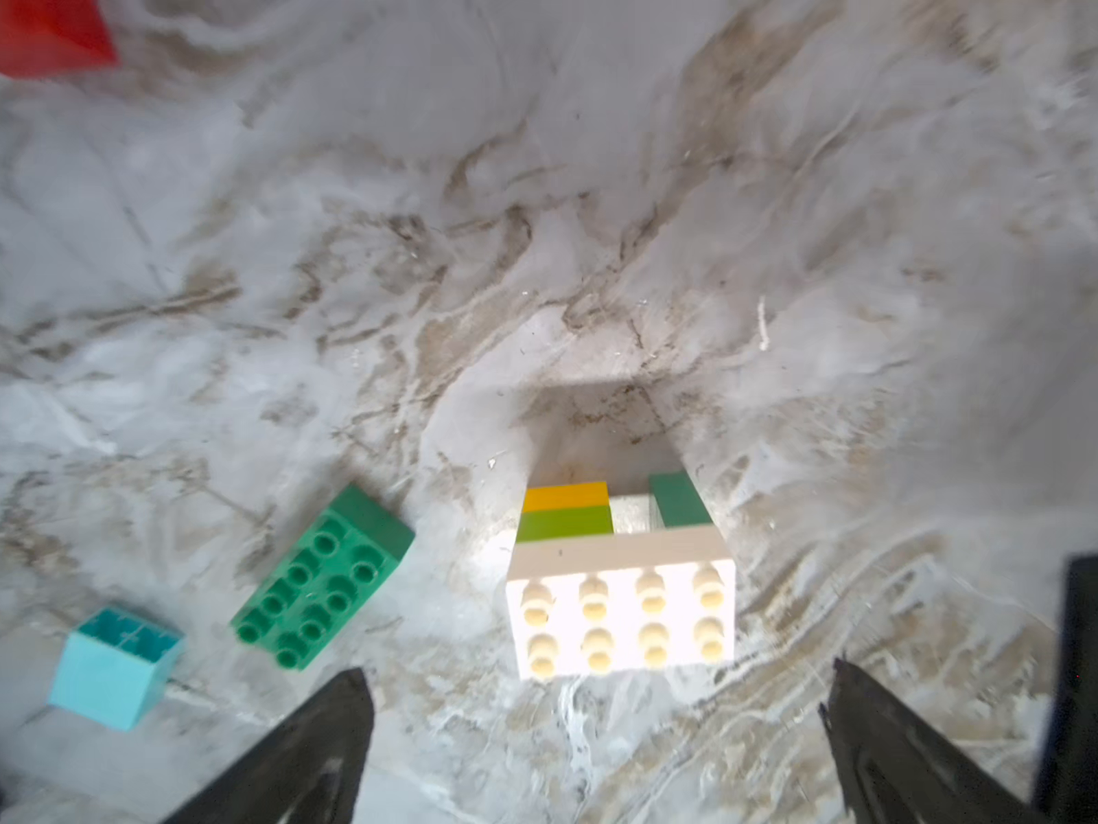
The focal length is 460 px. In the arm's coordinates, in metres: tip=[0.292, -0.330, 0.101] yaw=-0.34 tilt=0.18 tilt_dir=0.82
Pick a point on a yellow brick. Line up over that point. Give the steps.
Yellow brick: at (576, 496)
Spot straight below the gripper: (590, 592)
Gap right in the picture ~ -0.002 m
Gap up in the picture ~ 0.005 m
Picture right, in the arm's axes = (cos(yaw), sin(yaw)) = (cos(-0.34), sin(-0.34)) = (0.943, -0.333)
Picture up, in the arm's axes = (-sin(yaw), cos(yaw)) = (0.333, 0.943)
Move = gap right * picture right + gap up * picture up = -0.002 * (0.943, -0.333) + 0.005 * (0.333, 0.943) = (0.000, 0.005) m
Goal = tip + move = (0.292, -0.330) + (0.000, 0.005) = (0.292, -0.325) m
Length of the move = sqrt(0.000**2 + 0.005**2) = 0.005 m
Already lined up (within 0.02 m)? 0.005 < 0.02, so yes
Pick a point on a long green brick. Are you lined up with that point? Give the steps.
Long green brick: at (347, 553)
Spot straight below the gripper: (590, 592)
Gap right in the picture ~ -0.084 m
Gap up in the picture ~ -0.012 m (measured parallel to the ground, though from here the point appears above the landing spot)
Picture right, in the arm's axes = (cos(yaw), sin(yaw)) = (cos(-0.34), sin(-0.34)) = (0.943, -0.333)
Picture up, in the arm's axes = (-sin(yaw), cos(yaw)) = (0.333, 0.943)
Move = gap right * picture right + gap up * picture up = -0.084 * (0.943, -0.333) + (-0.012) * (0.333, 0.943) = (-0.083, 0.017) m
Goal = tip + move = (0.292, -0.330) + (-0.083, 0.017) = (0.209, -0.313) m
Length of the move = sqrt((-0.083)**2 + 0.017**2) = 0.085 m
Lined up (within 0.02 m)? 0.085 >= 0.02, so no
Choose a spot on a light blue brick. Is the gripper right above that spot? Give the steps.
Light blue brick: at (119, 656)
Spot straight below the gripper: (590, 592)
Gap right in the picture ~ -0.180 m
Gap up in the picture ~ -0.054 m
Picture right, in the arm's axes = (cos(yaw), sin(yaw)) = (cos(-0.34), sin(-0.34)) = (0.943, -0.333)
Picture up, in the arm's axes = (-sin(yaw), cos(yaw)) = (0.333, 0.943)
Move = gap right * picture right + gap up * picture up = -0.180 * (0.943, -0.333) + (-0.054) * (0.333, 0.943) = (-0.188, 0.009) m
Goal = tip + move = (0.292, -0.330) + (-0.188, 0.009) = (0.104, -0.321) m
Length of the move = sqrt((-0.188)**2 + 0.009**2) = 0.188 m
Lined up (within 0.02 m)? 0.188 >= 0.02, so no
